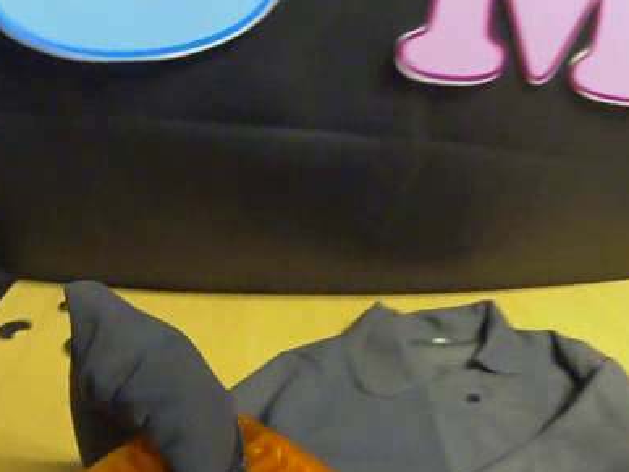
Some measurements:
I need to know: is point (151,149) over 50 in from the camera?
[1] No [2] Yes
[1] No
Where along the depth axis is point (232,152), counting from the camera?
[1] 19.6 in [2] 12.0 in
[1] 19.6 in
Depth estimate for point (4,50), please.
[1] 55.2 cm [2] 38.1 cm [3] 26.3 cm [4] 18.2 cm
[2] 38.1 cm
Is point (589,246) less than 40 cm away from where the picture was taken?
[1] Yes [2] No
[2] No
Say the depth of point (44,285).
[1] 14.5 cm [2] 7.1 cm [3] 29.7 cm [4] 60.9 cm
[4] 60.9 cm
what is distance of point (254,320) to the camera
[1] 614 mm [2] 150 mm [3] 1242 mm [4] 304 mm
[1] 614 mm
